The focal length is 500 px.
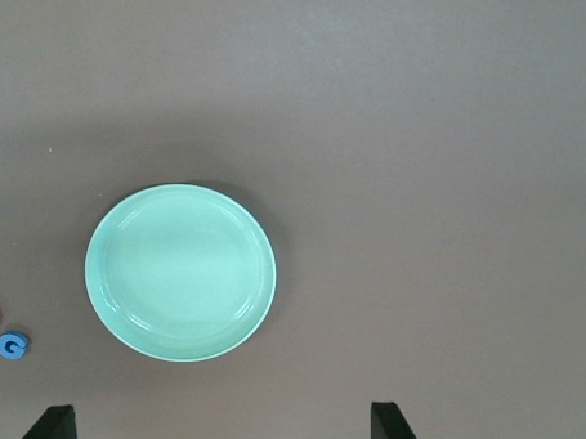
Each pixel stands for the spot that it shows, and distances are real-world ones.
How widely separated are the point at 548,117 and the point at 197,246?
38.6cm

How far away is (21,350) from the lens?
534 millimetres

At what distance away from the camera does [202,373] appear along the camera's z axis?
1.866ft

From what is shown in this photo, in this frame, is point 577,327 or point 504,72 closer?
point 504,72

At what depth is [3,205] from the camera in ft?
1.637

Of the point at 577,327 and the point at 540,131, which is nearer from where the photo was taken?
the point at 540,131

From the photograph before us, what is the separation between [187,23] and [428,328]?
417 mm

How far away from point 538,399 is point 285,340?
0.320 m

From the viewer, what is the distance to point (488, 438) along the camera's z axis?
2.050 ft

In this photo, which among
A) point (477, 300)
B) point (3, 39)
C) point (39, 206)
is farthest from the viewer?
point (477, 300)

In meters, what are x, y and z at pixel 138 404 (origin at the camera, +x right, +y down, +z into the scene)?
(-0.183, 0.220, 0.571)

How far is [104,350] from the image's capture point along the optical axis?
1.806 ft

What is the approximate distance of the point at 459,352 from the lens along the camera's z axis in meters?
0.591

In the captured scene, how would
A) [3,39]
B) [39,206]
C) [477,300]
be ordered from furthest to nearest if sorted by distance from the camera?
[477,300], [39,206], [3,39]

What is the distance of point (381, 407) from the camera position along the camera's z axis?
0.146 metres

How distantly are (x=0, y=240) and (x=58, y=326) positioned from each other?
11.4 centimetres

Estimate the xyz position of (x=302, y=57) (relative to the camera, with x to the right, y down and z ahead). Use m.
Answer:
(0.008, -0.158, 0.492)

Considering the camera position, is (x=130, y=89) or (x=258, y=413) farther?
(x=258, y=413)

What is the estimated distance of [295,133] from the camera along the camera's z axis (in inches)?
20.07

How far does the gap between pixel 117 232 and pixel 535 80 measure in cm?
45.2

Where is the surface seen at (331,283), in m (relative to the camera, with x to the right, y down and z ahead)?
(0.042, 0.071, 0.555)

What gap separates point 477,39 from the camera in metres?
0.503

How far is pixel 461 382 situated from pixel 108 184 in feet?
1.522
